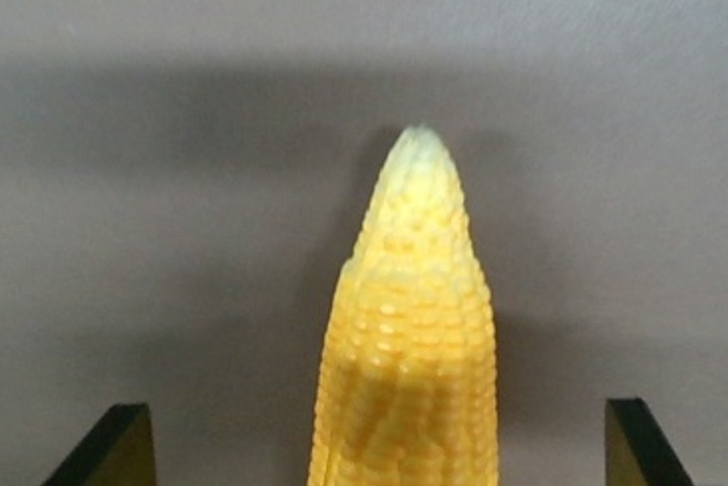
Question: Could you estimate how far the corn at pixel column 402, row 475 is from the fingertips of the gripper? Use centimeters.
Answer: It's 1.7 cm.

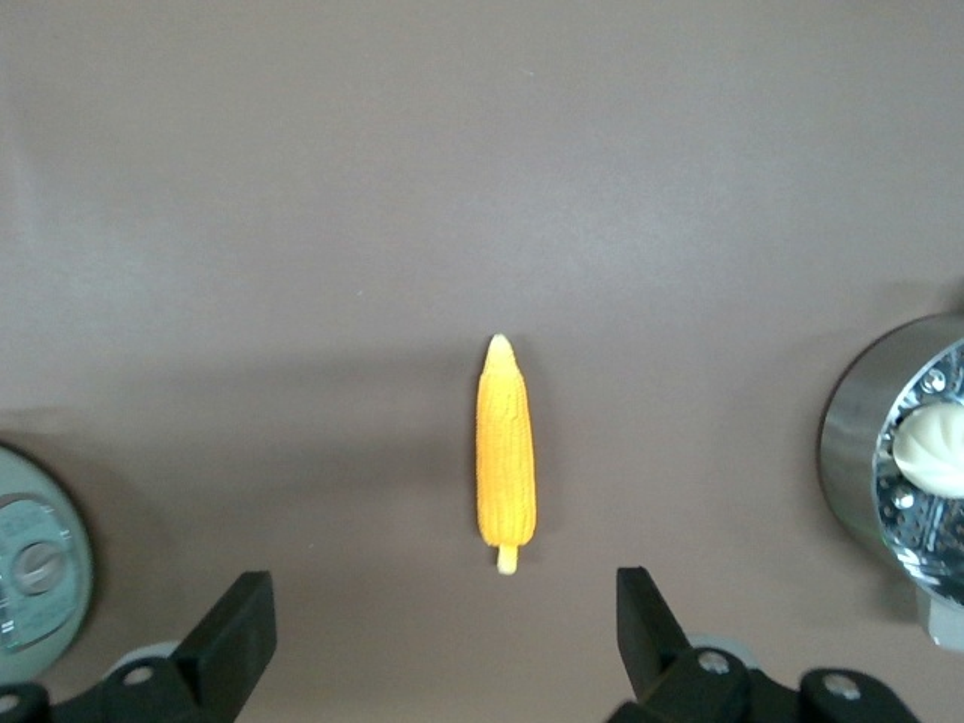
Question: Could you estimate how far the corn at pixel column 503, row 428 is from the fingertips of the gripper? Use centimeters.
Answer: It's 32.3 cm.

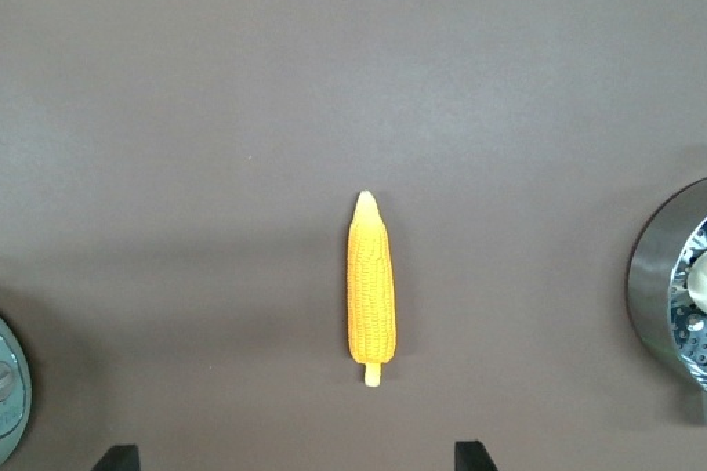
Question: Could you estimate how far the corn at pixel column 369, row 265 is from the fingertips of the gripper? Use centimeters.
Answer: It's 38.8 cm.

